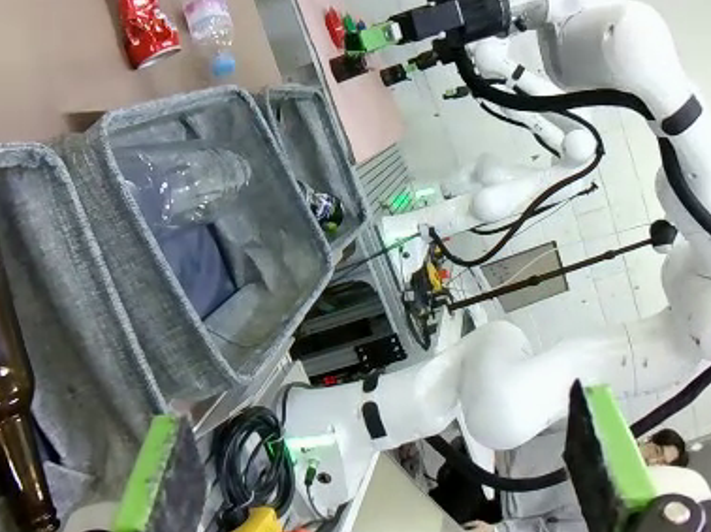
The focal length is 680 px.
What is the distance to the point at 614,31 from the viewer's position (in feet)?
2.045

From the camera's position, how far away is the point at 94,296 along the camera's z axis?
406mm

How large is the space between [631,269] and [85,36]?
340.1cm

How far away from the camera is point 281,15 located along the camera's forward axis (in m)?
2.051

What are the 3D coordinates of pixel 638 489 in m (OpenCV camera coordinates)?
(0.044, 0.035, 0.096)

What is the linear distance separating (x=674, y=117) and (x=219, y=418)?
54.1 centimetres

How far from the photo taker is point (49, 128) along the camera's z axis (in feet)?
1.650

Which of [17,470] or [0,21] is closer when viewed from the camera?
[17,470]

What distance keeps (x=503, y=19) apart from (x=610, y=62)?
0.124 metres

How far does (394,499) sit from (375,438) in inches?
10.22

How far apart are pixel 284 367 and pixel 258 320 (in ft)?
1.580

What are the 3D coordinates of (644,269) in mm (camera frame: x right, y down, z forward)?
(1570, 31, 3469)

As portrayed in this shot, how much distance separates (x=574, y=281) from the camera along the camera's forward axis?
3.580 metres

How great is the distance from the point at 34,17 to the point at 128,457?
37.0cm

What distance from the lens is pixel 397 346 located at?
6.808 ft

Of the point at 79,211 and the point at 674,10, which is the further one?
the point at 674,10

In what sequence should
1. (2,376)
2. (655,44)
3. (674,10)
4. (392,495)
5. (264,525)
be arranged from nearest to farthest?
(2,376)
(655,44)
(264,525)
(392,495)
(674,10)

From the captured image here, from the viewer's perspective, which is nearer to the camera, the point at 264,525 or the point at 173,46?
the point at 173,46

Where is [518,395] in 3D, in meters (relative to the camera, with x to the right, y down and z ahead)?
(0.215, 0.173, 0.872)

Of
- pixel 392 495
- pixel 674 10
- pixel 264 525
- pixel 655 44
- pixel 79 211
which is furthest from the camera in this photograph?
pixel 674 10

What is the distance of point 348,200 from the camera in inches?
40.91

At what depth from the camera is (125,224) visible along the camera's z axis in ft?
1.440

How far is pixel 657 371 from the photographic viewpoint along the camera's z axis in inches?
31.13
